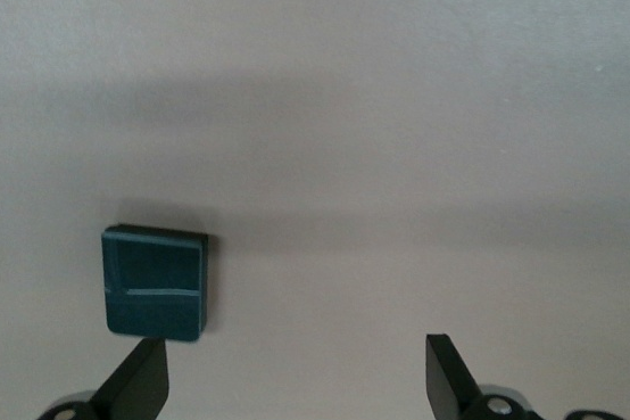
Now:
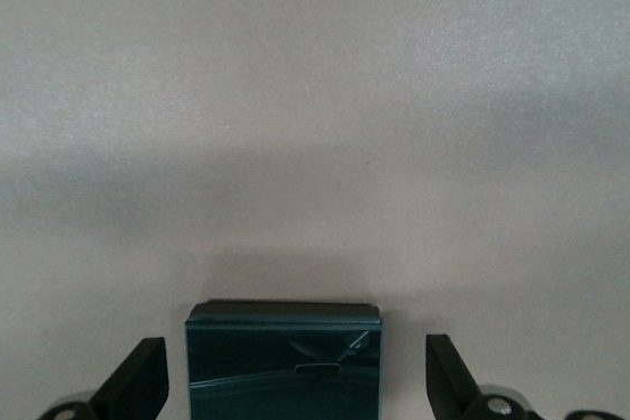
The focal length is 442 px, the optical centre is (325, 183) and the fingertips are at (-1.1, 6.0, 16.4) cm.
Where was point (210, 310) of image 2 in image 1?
[116, 229]
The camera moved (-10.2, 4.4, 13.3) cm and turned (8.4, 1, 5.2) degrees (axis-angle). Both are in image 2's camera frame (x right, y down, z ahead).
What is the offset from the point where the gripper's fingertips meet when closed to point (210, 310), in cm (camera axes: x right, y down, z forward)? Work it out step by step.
Same point in image 1: (116, 229)
Lens distortion: small
Corrected for the turn = (116, 229) rotated by (-8.4, -1, -5.2) degrees = (108, 317)
Disparity in x = 108 - 210 = -102 px
Pixels from centre = 108 - 325 = -217 px
Depth = (focal length · move right - pixels from centre · move ahead) / disparity = (442 · (-10.2) - (-217) · 13.3) / (-102) = (-4508.4 - (-2886.1)) / (-102) = -1622.3 / (-102) = 15.9 cm
Right of the camera = (x - centre x) · depth / focal length = (210 - 325) · 15.9 / 442 = -4.1 cm
Down from the camera = (y - centre y) · depth / focal length = (310 - 183) · 15.9 / 442 = 4.6 cm
Offset = (right, down, depth) - fingertips = (-4.1, 4.6, 15.9) - (-1.1, 6.0, 16.4) = (-3.0, -1.4, -0.5) cm
Between the fingers? maybe
